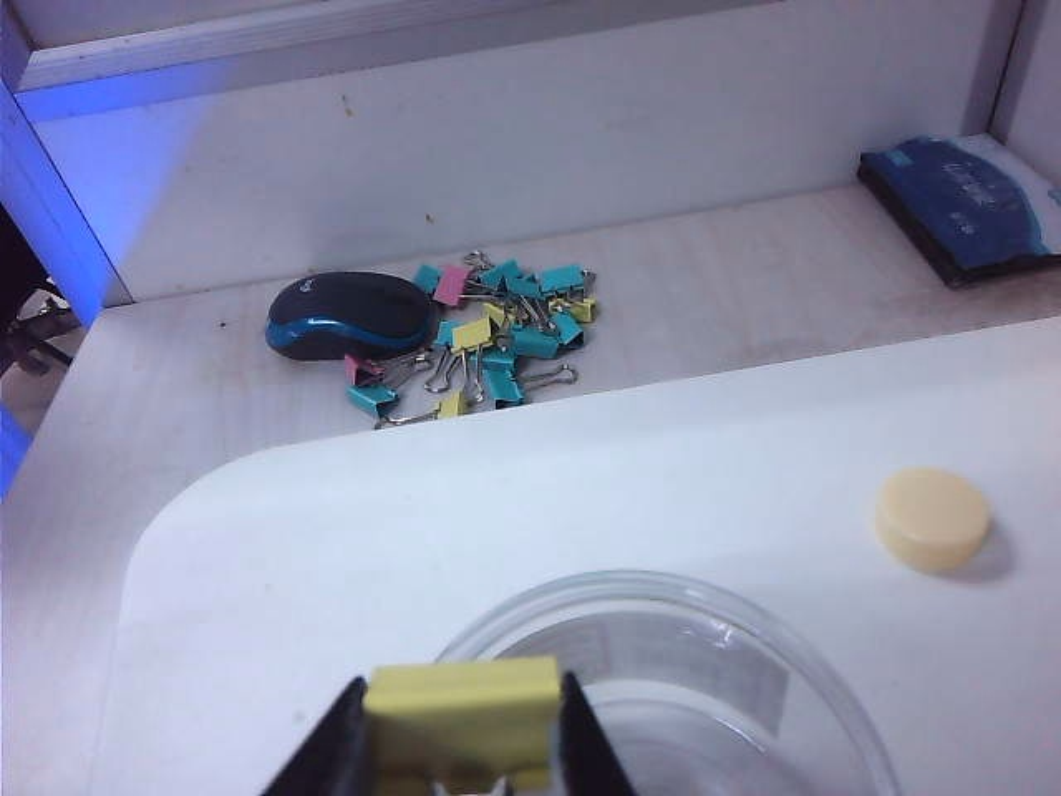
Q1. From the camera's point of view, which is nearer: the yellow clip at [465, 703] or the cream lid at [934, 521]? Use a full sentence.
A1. Checking the yellow clip at [465, 703] against the cream lid at [934, 521], the one with less depth is the yellow clip.

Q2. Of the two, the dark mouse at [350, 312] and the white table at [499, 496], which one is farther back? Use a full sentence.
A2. Of the dark mouse at [350, 312] and the white table at [499, 496], the more distant from the viewpoint is the dark mouse.

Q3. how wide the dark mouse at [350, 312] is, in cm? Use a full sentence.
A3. The real-world width of the dark mouse at [350, 312] is close to 5.3 cm.

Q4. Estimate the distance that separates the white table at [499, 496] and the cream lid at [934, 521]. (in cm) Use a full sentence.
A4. From the white table at [499, 496] to the cream lid at [934, 521] it is 14.5 cm.

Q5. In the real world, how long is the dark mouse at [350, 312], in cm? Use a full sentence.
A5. Tip to tip, the dark mouse at [350, 312] measures about 9.9 cm.

